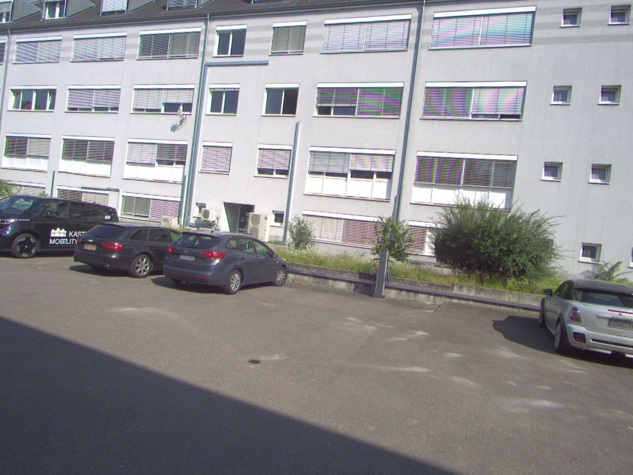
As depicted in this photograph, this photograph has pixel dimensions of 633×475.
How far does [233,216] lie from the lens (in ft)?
72.4

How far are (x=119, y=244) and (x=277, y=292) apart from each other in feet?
13.9

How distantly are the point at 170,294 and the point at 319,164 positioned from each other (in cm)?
1222

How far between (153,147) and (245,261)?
15.8 metres

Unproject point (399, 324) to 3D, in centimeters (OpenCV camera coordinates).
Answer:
(180, 182, 840)

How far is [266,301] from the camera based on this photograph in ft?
30.3

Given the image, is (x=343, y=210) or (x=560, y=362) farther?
(x=343, y=210)

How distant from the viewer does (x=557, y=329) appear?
810 cm

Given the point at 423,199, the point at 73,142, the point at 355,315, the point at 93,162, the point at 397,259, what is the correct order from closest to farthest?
1. the point at 355,315
2. the point at 397,259
3. the point at 423,199
4. the point at 93,162
5. the point at 73,142

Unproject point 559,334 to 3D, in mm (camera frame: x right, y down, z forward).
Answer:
(4752, 1833, 7553)

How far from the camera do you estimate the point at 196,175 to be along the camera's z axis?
2161 cm

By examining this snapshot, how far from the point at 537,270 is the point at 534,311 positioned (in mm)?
1601

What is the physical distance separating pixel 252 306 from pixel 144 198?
56.5 feet

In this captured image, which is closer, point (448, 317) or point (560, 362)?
point (560, 362)

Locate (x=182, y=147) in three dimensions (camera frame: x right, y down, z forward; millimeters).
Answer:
(-8377, -5359, 24593)

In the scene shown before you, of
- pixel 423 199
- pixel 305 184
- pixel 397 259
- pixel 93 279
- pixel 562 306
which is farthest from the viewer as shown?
pixel 305 184

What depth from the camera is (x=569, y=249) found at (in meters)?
15.7

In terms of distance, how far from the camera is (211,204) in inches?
837

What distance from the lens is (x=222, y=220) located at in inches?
829

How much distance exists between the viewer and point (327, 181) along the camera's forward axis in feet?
63.4

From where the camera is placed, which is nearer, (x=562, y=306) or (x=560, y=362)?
(x=560, y=362)

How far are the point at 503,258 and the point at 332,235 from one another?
346 inches

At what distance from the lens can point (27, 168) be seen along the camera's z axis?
2615 centimetres
